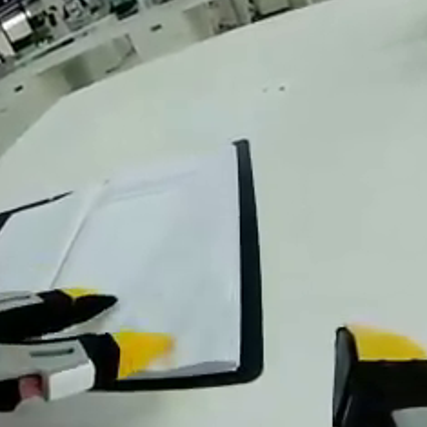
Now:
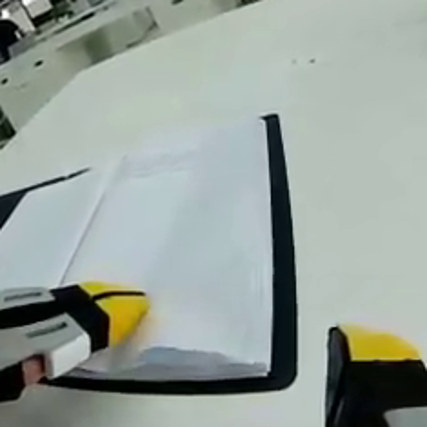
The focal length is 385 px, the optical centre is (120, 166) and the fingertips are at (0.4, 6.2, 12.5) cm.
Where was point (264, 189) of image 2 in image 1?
[234, 208]
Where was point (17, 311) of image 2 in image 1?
[13, 316]
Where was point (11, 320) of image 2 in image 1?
[14, 334]
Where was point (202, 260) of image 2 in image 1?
[178, 273]
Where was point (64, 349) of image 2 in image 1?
[67, 373]
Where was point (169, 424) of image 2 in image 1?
[154, 417]
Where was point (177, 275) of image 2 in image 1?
[156, 287]
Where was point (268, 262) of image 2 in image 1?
[236, 272]
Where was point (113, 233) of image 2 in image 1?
[96, 251]
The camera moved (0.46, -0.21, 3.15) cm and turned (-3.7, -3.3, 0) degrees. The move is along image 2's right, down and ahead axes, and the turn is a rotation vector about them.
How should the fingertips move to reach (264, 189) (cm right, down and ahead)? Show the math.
In image 1: (234, 208)
Lens distortion: small
With the camera's turn undone = (234, 208) rotated by (3.7, 3.3, 0) degrees = (258, 184)
Disparity in x = 258 − 264 = -6 px, too small to triangulate
Estimated depth ≈ 31.4 cm
Right of the camera ≈ 12.4 cm
Down from the camera ≈ 2.0 cm
Offset = (right, down, depth) − fingertips = (12.4, 2.0, 31.4) − (0.4, 6.2, 12.5) = (12.0, -4.2, 18.9) cm
Would the fingertips close on that exact spot? no
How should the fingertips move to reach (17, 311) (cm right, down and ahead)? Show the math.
In image 1: (13, 316)
Lens distortion: too large to triangulate
Estimated depth ≈ 22.6 cm
Right of the camera ≈ -6.6 cm
Down from the camera ≈ 9.2 cm
Offset = (right, down, depth) − fingertips = (-6.6, 9.2, 22.6) − (0.4, 6.2, 12.5) = (-7.0, 3.0, 10.1) cm
Would the fingertips close on that exact spot? no
